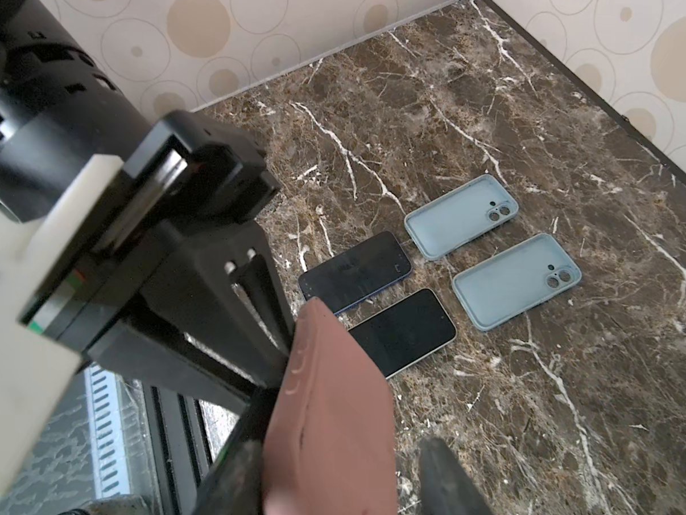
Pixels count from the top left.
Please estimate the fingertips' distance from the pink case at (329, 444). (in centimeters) It measures 1.8 cm.
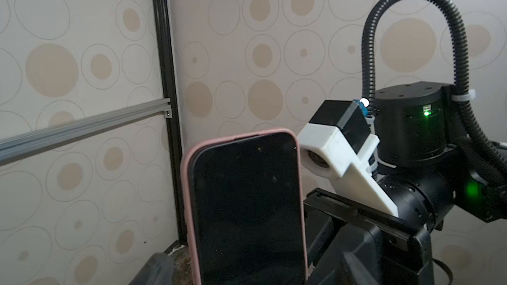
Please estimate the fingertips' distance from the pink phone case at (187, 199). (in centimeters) It measures 6.1 cm.
